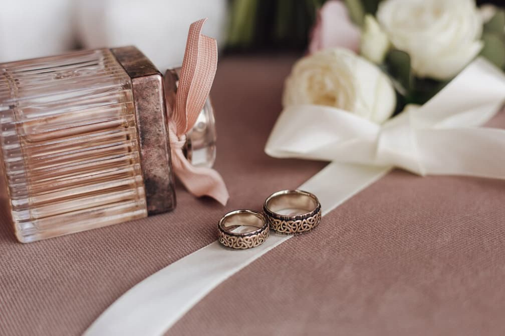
Query: So how long's the pink ribbon at [191, 111]? Round it. Don't use digits.
Result: Seven centimetres
Query: How far should the jaws open to grab the pink ribbon at [191, 111]? Round it. Don't use digits.
Result: One centimetre
Query: Determine the physical width of the gold wedding ring at [292, 211]. Round it. Don't use digits.
Result: Two centimetres
Query: Estimate how far from the lens the gold wedding ring at [292, 211] is. Round it. Don't use digits.
Result: Thirty-three centimetres
Query: If you measured the white rose at [340, 84] with a tape, what would you get along its longest side? Round it. Don't use digits.
Result: Five centimetres
